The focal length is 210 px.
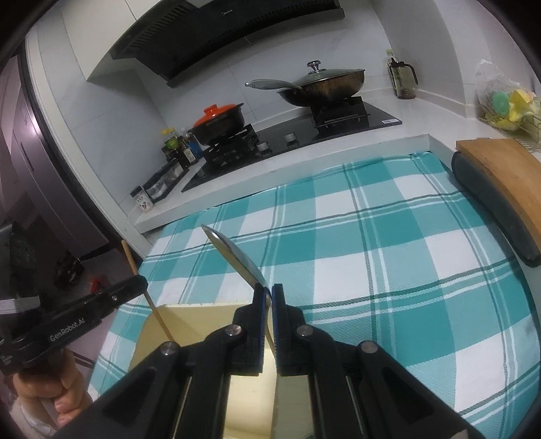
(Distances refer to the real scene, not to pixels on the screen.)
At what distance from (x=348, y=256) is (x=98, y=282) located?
1.825 meters

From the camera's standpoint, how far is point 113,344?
35.0 centimetres

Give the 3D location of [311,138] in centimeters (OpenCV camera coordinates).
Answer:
(12.9, -27.7, 55.1)

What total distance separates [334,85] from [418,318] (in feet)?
1.991

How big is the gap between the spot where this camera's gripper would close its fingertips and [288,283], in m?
0.182

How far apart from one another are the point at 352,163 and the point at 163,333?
48.7 centimetres

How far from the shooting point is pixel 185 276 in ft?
1.398

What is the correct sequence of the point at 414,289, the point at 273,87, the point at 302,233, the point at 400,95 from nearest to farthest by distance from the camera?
1. the point at 414,289
2. the point at 302,233
3. the point at 273,87
4. the point at 400,95

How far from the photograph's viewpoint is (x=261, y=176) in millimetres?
512

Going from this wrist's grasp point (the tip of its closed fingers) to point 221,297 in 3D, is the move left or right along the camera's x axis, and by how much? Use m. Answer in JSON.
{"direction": "left", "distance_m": 0.078}

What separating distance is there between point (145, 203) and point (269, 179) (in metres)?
0.534

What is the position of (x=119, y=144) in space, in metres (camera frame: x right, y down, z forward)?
(-0.647, -0.392, 0.678)

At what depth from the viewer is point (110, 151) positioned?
0.635m

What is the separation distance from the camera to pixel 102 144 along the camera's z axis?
1.953 ft

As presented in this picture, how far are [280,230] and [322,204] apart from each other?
0.334ft

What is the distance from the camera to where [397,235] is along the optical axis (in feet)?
0.899

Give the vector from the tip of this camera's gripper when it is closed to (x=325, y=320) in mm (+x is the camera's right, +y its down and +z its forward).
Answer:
(72, 72, 107)

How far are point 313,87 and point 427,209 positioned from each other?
45.4 cm

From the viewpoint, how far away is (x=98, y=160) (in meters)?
0.579

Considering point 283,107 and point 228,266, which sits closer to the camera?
point 228,266

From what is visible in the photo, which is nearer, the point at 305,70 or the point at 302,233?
the point at 302,233

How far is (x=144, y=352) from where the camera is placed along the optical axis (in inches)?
6.44

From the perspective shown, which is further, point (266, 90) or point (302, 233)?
point (266, 90)

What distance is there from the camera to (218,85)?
81.8cm

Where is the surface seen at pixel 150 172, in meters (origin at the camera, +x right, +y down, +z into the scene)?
(-0.551, -0.288, 0.842)

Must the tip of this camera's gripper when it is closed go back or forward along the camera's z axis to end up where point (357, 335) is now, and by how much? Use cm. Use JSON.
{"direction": "forward", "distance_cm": 7.5}

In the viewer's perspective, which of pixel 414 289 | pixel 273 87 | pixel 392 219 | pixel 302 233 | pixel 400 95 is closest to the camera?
pixel 414 289
